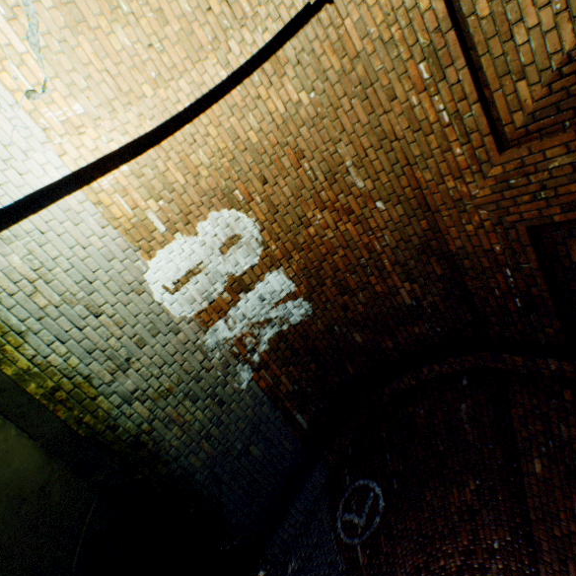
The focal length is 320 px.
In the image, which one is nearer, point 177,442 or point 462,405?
point 177,442

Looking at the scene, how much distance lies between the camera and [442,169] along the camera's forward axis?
335 centimetres

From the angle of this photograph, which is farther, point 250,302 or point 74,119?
point 250,302

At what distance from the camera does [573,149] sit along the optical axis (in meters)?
2.63

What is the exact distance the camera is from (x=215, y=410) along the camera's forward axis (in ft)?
13.0

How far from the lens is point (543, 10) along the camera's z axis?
2.19 m

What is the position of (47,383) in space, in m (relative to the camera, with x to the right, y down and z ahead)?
(-2.29, 0.91, 2.98)

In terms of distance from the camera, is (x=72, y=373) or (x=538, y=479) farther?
(x=538, y=479)

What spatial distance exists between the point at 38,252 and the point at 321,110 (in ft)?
10.9

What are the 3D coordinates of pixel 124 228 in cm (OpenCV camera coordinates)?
(-180, -66, 343)

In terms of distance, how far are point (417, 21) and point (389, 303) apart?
3293mm

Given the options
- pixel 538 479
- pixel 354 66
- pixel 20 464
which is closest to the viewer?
pixel 20 464

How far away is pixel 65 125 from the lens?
311cm

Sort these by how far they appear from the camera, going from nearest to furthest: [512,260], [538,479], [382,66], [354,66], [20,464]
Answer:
1. [20,464]
2. [382,66]
3. [354,66]
4. [512,260]
5. [538,479]

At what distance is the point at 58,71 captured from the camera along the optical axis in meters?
3.06

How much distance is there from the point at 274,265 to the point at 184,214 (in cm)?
134

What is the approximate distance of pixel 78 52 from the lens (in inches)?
123

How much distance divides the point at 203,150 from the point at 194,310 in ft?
6.38

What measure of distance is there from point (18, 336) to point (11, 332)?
0.21ft

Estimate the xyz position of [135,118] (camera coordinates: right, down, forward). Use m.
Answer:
(-1.62, -1.79, 3.27)

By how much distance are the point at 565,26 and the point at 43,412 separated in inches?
201

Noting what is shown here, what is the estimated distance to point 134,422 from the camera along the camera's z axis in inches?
134

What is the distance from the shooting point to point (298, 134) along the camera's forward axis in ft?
12.5
